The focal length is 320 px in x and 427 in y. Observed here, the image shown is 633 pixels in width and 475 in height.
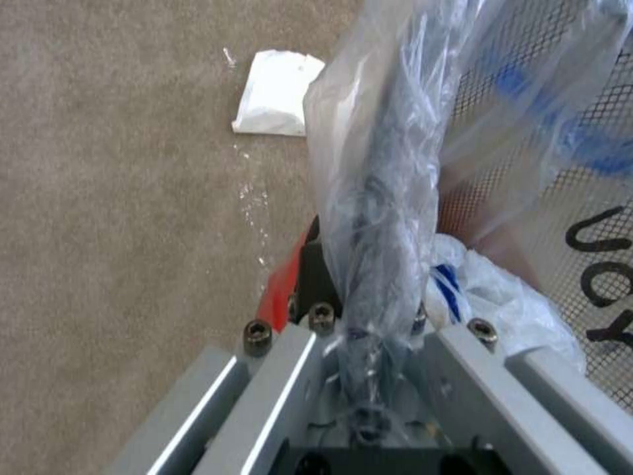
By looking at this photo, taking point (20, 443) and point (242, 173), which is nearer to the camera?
point (20, 443)

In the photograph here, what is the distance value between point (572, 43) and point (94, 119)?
54.8 centimetres

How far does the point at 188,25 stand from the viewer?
1.782 ft

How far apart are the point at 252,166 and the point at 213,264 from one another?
5.29 inches

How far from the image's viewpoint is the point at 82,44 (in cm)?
48.6

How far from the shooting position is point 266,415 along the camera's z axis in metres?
0.068

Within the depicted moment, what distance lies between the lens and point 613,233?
0.576 ft

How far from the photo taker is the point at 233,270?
479 millimetres

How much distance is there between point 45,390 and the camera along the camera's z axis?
388 mm

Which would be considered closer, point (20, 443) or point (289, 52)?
point (20, 443)

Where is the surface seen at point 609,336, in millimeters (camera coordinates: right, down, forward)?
(168, 42, 181)

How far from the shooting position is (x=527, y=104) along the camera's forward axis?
6.66 inches

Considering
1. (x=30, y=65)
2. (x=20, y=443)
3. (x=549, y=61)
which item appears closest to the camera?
(x=549, y=61)

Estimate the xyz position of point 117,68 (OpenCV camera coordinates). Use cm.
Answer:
(-30.1, -19.5, 49.4)

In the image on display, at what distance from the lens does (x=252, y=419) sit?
0.220 feet

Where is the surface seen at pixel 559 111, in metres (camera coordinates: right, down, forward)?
(0.126, -0.048, 0.164)

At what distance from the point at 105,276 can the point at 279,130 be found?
0.984ft

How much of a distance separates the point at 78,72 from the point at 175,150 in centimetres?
16.1

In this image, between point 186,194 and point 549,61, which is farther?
point 186,194

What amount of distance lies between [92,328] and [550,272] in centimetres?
48.9

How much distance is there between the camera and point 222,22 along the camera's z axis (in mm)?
562

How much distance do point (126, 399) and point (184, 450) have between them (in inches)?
16.41

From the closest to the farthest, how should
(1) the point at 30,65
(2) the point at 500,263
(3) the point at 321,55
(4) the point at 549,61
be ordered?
(4) the point at 549,61, (2) the point at 500,263, (1) the point at 30,65, (3) the point at 321,55
